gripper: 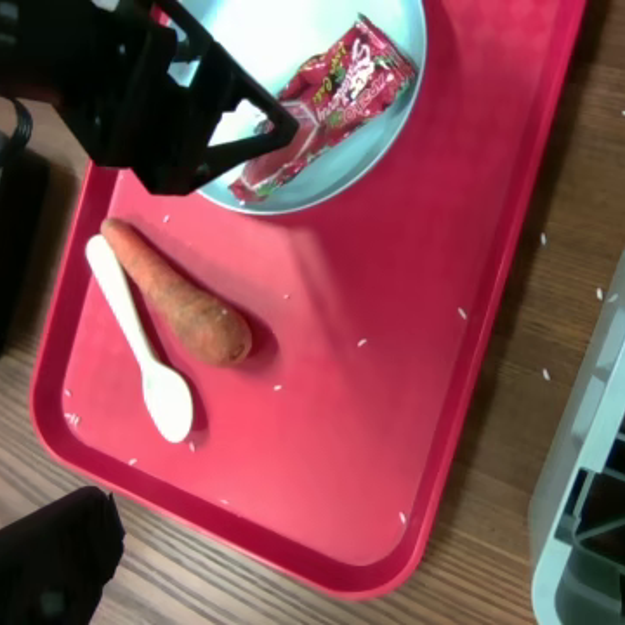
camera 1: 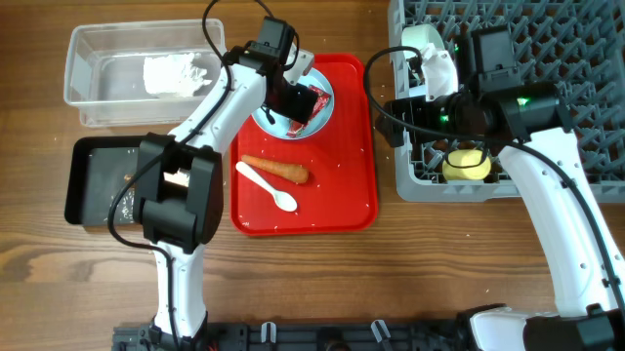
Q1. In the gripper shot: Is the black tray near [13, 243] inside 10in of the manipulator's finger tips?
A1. No.

